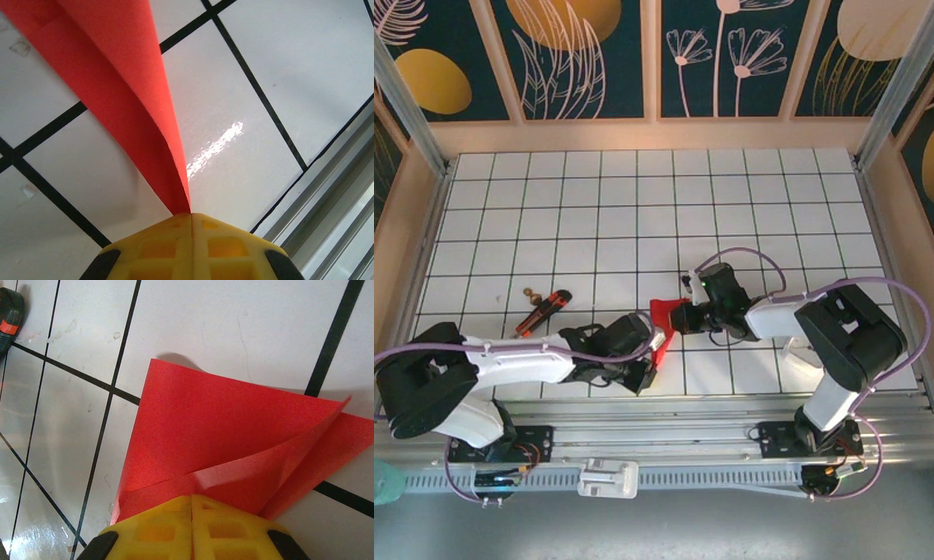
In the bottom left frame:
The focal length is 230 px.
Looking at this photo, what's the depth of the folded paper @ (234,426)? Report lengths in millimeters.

That's 84mm.

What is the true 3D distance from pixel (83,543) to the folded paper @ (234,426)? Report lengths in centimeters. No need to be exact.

About 13cm apart.

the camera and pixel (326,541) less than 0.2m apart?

yep

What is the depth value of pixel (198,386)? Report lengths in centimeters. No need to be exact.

Depth: 9cm.

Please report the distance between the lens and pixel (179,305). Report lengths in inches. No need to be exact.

Depth: 4in.

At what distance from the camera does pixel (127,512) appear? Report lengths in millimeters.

That's 117mm.

